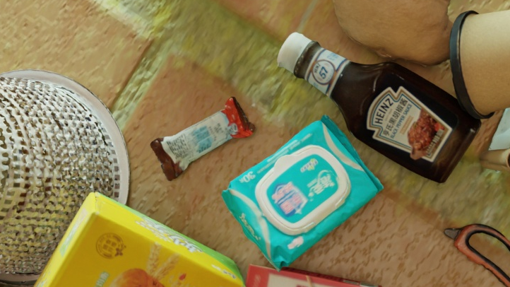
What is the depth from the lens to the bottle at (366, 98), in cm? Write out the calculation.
Opposite edges: (283, 45), (465, 152)
Real span parallel to the image plane ~ 19.7 cm
Span in pixels = sqrt((465 - 283)**2 + (152 - 45)**2) = 211 px
Focal length ~ 650 px
Distance = focal length * real span / span in pixels = 650 * 19.7 / 211 = 60.7 cm
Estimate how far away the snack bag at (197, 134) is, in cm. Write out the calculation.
Opposite edges: (159, 162), (245, 114)
Real span parallel to the image plane ~ 9.8 cm
Span in pixels = sqrt((245 - 159)**2 + (162 - 114)**2) = 98 px
Distance = focal length * real span / span in pixels = 650 * 9.8 / 98 = 65.0 cm
